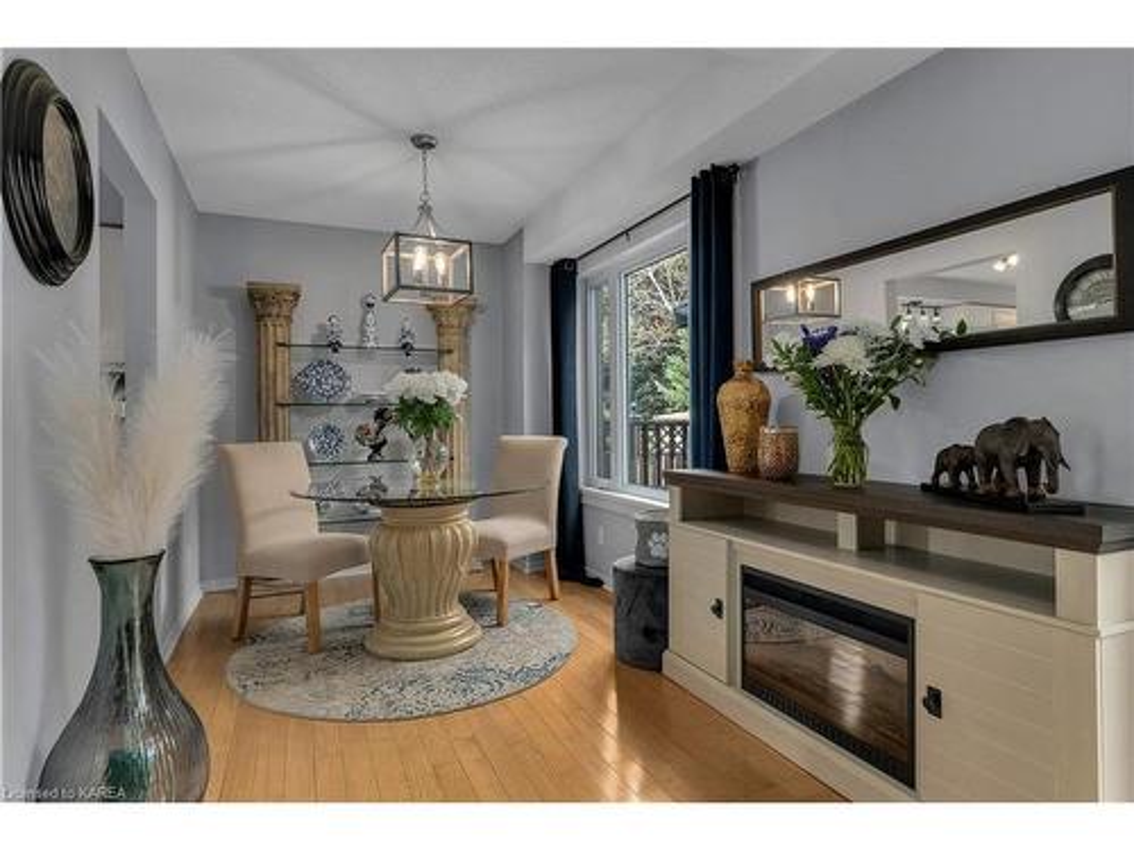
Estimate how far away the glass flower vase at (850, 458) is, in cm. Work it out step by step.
Endpoints: (850, 424), (846, 486)
Actual size ~ 21.5 cm
Size in pixels = sqrt((850 - 846)**2 + (486 - 424)**2) = 62 px
Focal length ~ 630 px
Distance from the camera = focal length * actual size / size in pixels = 630 * 21.5 / 62 = 218.5 cm
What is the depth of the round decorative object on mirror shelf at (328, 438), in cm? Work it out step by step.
Endpoints: (305, 442), (346, 443)
Actual size ~ 30.3 cm
Size in pixels = sqrt((346 - 305)**2 + (443 - 442)**2) = 41 px
Distance from the camera = focal length * actual size / size in pixels = 630 * 30.3 / 41 = 465.6 cm
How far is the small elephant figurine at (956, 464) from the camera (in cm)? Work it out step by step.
Endpoints: (954, 443), (954, 488)
Actual size ~ 13.4 cm
Size in pixels = 488 - 443 = 45 px
Distance from the camera = focal length * actual size / size in pixels = 630 * 13.4 / 45 = 187.6 cm
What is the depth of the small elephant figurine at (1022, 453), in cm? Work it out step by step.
Endpoints: (975, 463), (1068, 464)
Actual size ~ 24.5 cm
Size in pixels = sqrt((1068 - 975)**2 + (464 - 463)**2) = 93 px
Distance from the camera = focal length * actual size / size in pixels = 630 * 24.5 / 93 = 166.0 cm
